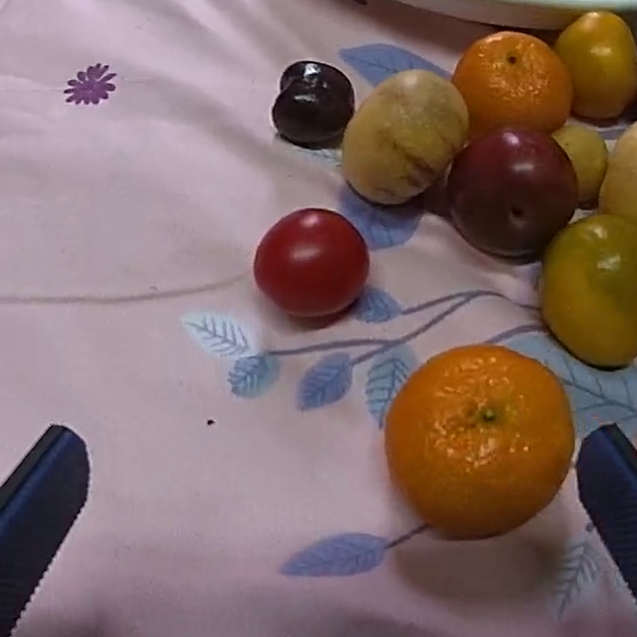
Compared with the orange at (480, 438), the small red tomato at (311, 259) sits to the left in the photo.
Looking at the image, the orange at (480, 438) is positioned relative to the small red tomato at (311, 259) in this vertical direction: down.
